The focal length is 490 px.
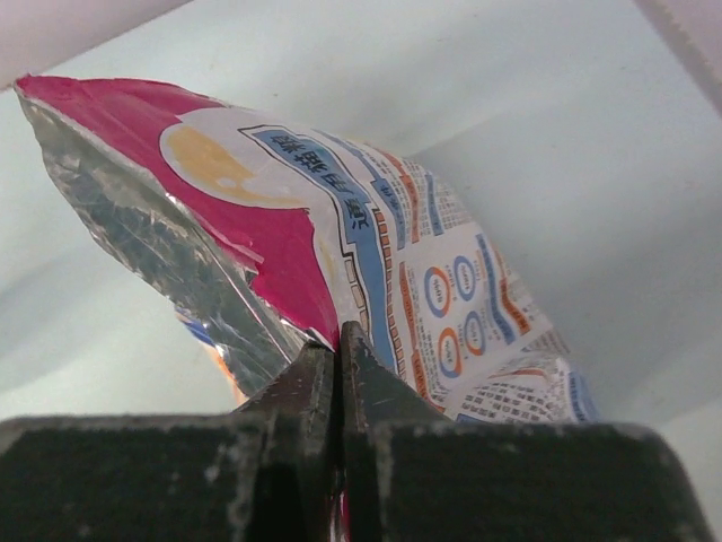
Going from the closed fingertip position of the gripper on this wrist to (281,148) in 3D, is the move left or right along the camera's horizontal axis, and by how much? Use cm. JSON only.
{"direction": "left", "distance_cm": 2.1}

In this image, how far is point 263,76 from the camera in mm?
466

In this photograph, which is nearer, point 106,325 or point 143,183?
point 143,183

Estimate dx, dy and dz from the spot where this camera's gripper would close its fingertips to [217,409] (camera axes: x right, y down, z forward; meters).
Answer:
(-0.113, 0.097, 0.251)

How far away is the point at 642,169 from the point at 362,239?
35.8 cm

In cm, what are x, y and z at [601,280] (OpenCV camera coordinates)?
(19.6, 0.8, 40.4)

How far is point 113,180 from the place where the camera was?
5.35 inches

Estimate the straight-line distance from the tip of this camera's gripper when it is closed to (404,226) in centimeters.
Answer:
7.2

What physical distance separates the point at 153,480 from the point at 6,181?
1.823 ft

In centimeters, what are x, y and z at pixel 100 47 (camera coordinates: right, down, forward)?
(-26.9, -23.1, 48.7)

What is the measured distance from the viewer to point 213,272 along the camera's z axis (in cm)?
13.3

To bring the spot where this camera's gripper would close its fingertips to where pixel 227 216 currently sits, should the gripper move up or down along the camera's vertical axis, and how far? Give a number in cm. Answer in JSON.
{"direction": "up", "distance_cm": 3.3}

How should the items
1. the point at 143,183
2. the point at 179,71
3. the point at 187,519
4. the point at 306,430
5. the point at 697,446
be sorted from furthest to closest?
the point at 179,71 → the point at 697,446 → the point at 143,183 → the point at 306,430 → the point at 187,519

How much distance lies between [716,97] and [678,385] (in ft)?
0.84

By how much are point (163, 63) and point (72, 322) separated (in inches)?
10.52

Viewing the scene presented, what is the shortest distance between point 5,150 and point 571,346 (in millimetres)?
561

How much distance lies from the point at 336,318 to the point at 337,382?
0.04 m

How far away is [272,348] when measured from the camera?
0.14 metres

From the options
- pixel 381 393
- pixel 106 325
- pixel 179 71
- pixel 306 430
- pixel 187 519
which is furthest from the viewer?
pixel 179 71

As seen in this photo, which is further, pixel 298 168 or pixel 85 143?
pixel 298 168

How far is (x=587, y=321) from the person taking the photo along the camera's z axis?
15.65 inches

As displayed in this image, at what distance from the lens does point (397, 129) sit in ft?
1.46

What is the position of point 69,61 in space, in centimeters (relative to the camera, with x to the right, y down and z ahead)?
(-30.4, -21.8, 48.8)

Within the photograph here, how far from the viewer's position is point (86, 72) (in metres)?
0.48

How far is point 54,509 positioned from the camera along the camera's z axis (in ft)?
0.10

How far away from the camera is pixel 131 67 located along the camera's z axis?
1.573 ft

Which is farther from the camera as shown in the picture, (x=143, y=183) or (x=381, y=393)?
(x=143, y=183)
